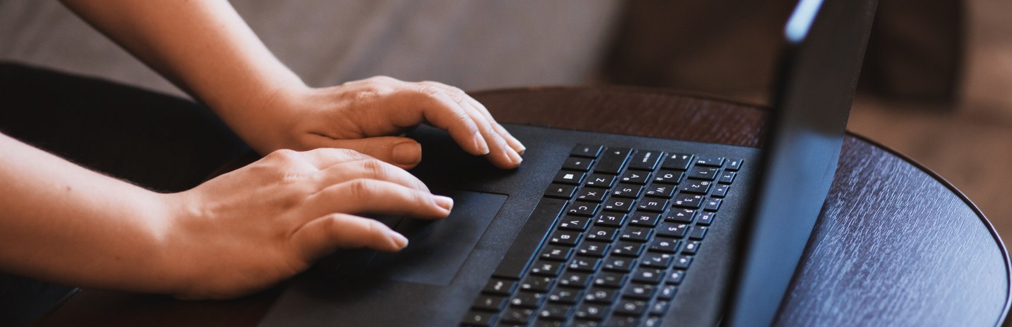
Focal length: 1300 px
| est. length of the touchpad at [438, 241] (cm) | 11.1 |
| the black keyboard key at [529, 238] to the touchpad at [438, 241] dist (cm) | 6.7 |
| the black keyboard key at [529, 238] distance to camera (cm) | 95.2 |
| the touchpad at [438, 241] depth from viewpoint (cm) | 95.9 |
